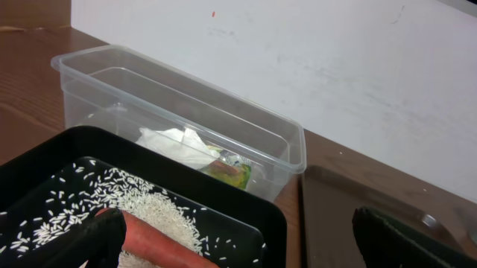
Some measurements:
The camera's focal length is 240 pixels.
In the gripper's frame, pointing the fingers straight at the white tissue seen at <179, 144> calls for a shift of 7.5 centimeters left and 7.5 centimeters down.
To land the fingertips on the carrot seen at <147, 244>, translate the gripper 8.0 centimeters left, 10.9 centimeters down and 7.7 centimeters forward.
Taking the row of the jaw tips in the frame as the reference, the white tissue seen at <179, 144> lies above it.
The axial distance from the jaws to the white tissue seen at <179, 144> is 19.8 centimeters.
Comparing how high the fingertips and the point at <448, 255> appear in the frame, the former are higher.
